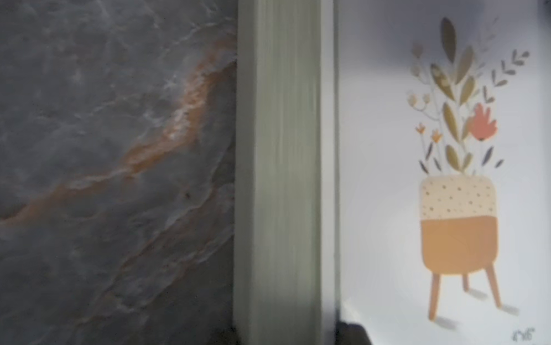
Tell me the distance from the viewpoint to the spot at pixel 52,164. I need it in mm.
88

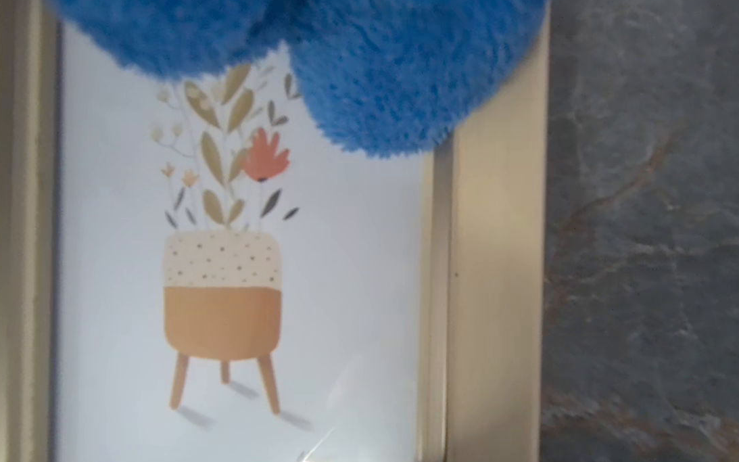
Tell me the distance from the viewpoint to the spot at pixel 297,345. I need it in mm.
113

